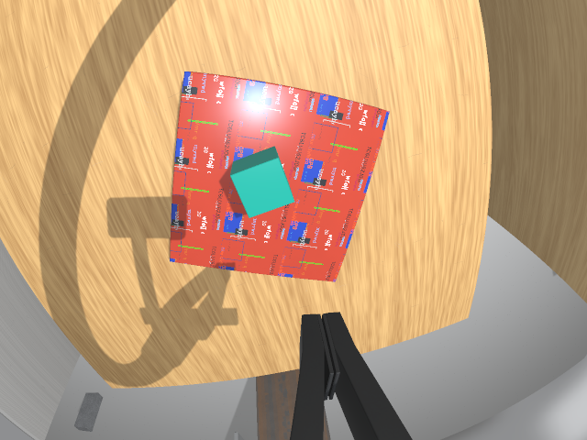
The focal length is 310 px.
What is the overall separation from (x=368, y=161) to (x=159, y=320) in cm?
31.7

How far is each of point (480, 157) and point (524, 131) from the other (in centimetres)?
32.0

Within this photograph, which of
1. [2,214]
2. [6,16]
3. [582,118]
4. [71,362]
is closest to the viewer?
[6,16]

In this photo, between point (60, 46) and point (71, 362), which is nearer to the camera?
point (60, 46)

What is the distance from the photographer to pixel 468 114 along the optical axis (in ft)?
0.936

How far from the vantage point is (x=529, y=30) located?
364 millimetres

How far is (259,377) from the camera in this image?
166.4 centimetres

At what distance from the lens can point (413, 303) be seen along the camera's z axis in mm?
400

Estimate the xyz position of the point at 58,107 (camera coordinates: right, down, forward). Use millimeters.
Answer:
(-230, -113, 228)

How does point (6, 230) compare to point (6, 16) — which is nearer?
point (6, 16)

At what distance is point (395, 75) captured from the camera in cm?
26.1

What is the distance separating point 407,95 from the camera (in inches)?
10.67

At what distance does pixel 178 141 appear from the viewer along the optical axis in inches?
9.54

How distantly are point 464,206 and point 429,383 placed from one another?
2.634 m

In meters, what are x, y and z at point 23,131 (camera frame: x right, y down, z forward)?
(-0.285, -0.096, 0.229)

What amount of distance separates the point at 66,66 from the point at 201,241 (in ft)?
0.735

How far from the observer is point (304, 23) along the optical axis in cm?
23.1
